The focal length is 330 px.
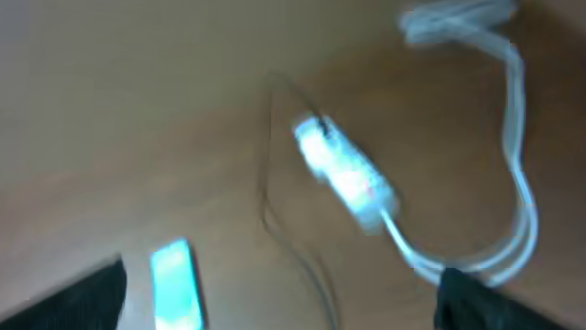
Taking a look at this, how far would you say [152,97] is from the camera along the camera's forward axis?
0.677 m

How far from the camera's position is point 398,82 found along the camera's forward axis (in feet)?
2.018

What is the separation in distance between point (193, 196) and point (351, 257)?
303 mm

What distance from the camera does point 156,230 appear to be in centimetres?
56.8

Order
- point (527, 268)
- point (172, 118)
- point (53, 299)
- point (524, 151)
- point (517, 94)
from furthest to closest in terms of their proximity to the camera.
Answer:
point (172, 118), point (517, 94), point (524, 151), point (527, 268), point (53, 299)

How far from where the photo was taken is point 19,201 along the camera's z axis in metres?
0.716

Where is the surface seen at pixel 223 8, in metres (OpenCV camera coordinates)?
(-0.126, -0.284, 0.577)

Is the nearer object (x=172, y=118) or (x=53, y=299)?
(x=53, y=299)

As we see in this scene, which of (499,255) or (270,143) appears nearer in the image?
(499,255)

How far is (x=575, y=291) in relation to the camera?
371 mm

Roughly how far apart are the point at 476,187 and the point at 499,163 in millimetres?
52

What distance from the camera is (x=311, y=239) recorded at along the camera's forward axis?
484 mm

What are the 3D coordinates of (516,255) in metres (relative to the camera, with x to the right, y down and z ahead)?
(0.272, 0.110, 0.404)

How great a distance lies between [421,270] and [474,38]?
467 mm

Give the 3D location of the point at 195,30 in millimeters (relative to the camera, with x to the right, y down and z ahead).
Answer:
(-182, -251, 594)

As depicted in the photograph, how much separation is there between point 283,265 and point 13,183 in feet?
2.372

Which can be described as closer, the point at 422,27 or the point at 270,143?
the point at 270,143

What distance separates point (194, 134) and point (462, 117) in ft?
1.666

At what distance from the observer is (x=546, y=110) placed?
0.502 m

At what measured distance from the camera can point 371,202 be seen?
1.528 feet

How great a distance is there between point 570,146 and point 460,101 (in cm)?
16.1

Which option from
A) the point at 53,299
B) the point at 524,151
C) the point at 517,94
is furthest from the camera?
the point at 517,94

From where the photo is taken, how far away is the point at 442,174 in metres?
0.488
